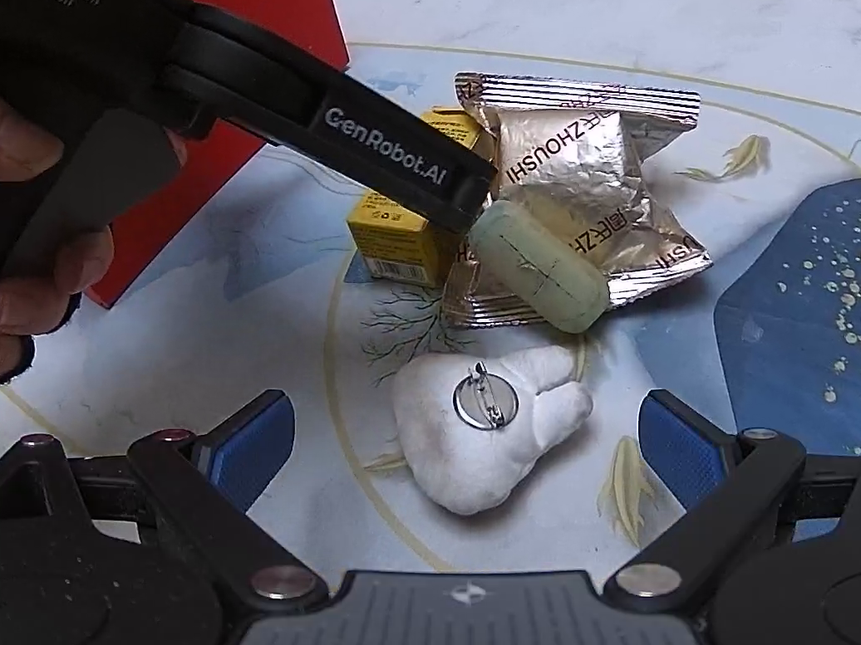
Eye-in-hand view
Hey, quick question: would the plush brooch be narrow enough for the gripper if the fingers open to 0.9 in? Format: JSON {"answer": false}
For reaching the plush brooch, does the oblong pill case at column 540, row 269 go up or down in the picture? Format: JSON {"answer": "down"}
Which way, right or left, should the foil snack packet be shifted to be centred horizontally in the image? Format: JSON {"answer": "left"}
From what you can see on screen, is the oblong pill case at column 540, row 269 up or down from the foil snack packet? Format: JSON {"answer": "down"}
